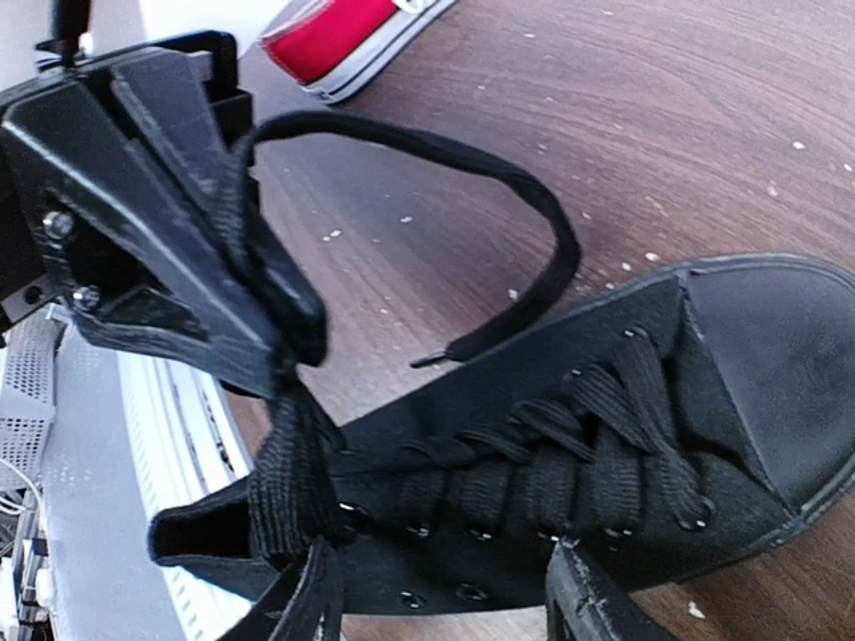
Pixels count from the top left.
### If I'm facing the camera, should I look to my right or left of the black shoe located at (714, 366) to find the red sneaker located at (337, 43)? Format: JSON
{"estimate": "right"}

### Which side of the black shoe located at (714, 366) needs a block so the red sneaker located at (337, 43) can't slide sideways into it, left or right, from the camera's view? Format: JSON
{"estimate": "left"}

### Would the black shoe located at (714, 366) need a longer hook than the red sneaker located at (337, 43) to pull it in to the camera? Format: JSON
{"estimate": "no"}

